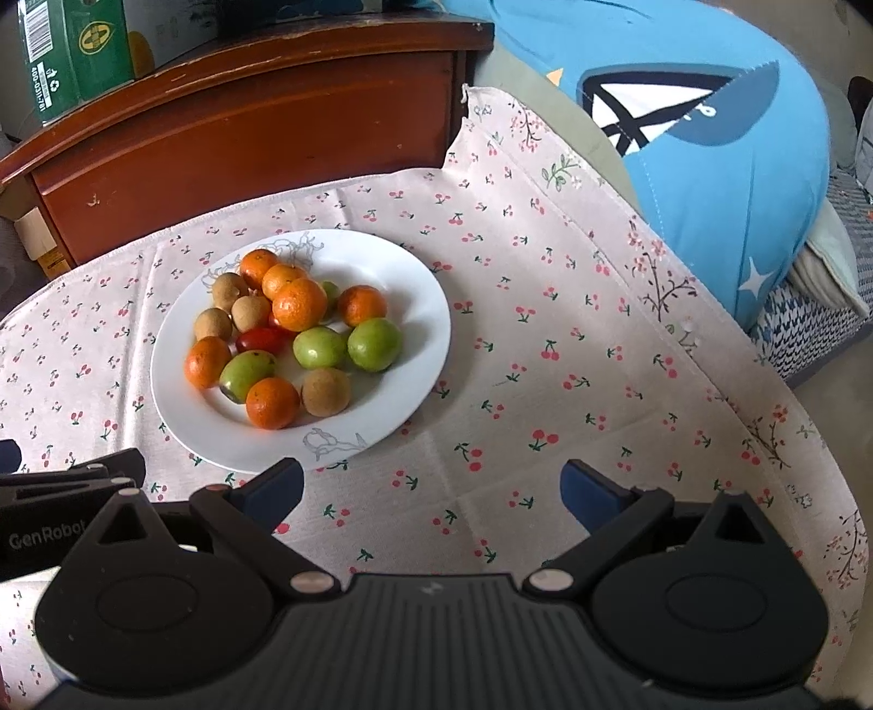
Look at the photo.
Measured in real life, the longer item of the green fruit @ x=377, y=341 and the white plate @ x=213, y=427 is the white plate.
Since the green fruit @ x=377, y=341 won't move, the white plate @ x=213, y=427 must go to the right in the image to meet it.
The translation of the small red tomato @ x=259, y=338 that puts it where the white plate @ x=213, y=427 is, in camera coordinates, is 2 cm to the left, 5 cm down and 3 cm back.
